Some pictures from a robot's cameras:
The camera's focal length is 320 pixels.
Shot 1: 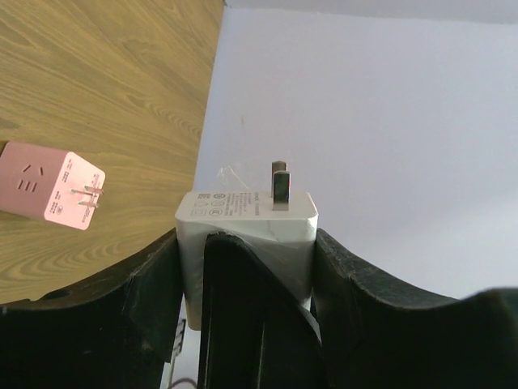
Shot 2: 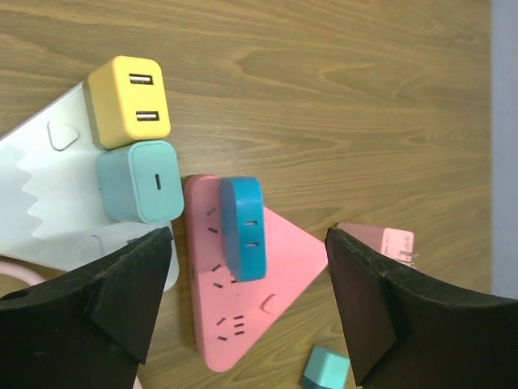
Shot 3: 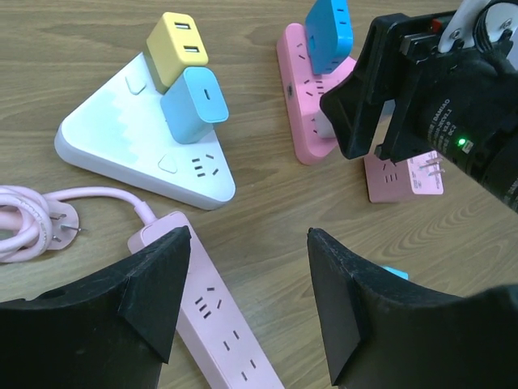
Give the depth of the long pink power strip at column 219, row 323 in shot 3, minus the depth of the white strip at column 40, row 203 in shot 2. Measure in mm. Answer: 79 mm
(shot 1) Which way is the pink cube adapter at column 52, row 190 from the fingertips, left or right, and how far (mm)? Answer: left by 161 mm
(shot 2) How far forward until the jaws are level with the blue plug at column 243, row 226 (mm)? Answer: 20 mm
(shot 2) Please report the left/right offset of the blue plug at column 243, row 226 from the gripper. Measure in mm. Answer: left by 4 mm
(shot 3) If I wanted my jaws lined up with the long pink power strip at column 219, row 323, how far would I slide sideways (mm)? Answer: left by 26 mm
